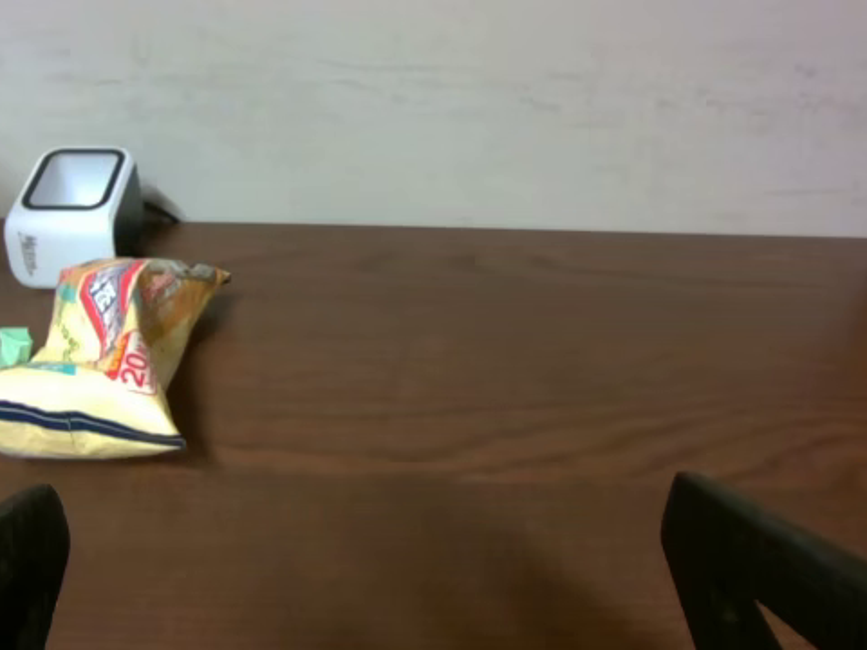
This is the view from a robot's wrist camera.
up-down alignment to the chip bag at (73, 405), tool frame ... down by 9 centimeters
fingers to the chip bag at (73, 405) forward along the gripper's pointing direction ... 17 centimeters
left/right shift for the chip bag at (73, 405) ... left by 14 centimeters
